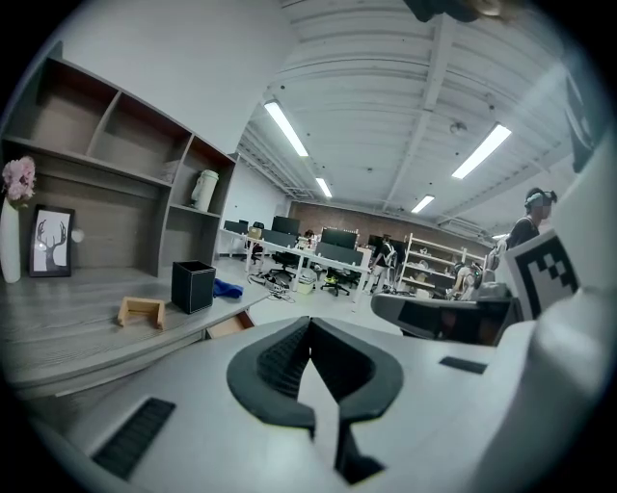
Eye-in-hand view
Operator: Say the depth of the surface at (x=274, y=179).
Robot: 426.6 cm
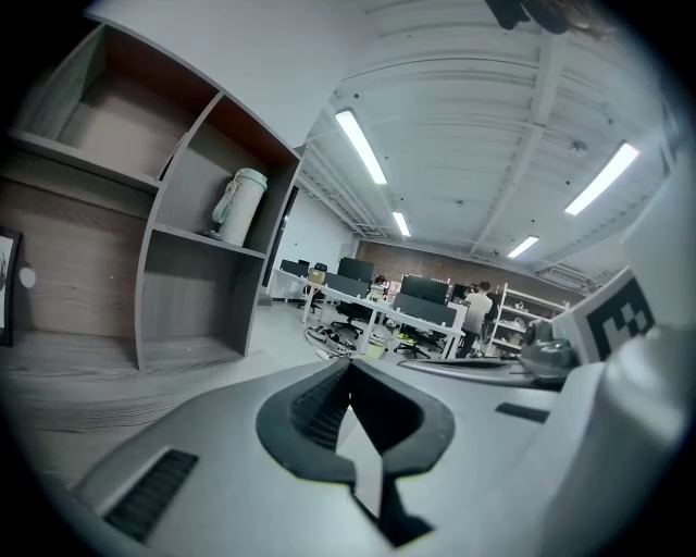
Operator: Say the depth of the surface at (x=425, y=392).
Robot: 6.1 cm
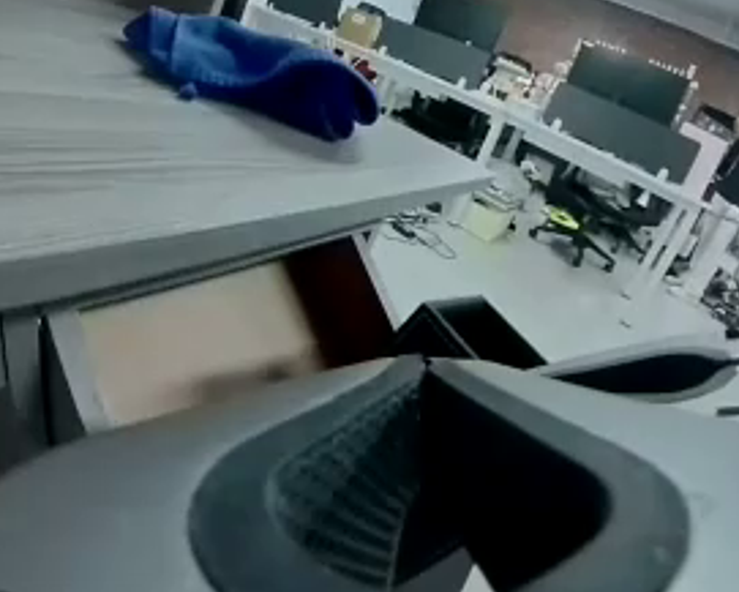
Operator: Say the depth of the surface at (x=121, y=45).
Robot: 20.7 cm
